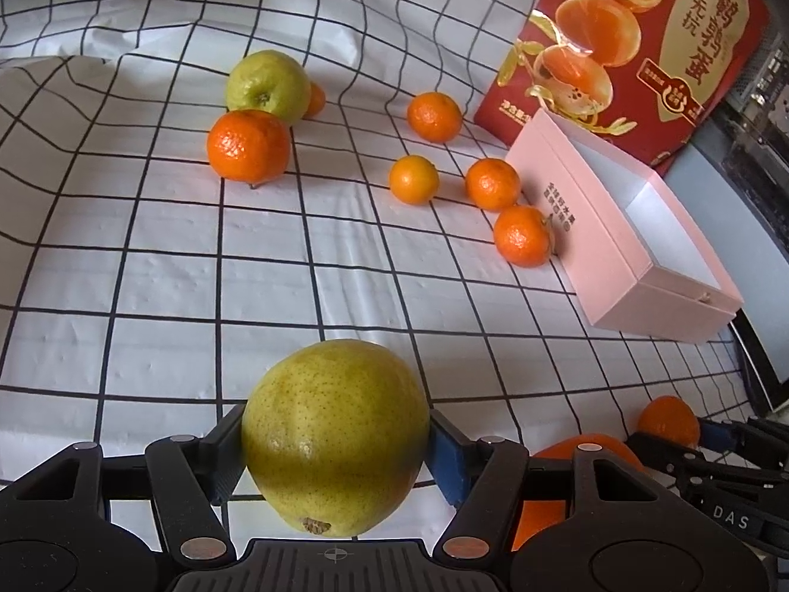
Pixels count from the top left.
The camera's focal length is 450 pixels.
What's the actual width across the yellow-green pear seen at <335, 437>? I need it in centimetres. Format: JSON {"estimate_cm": 5.5}
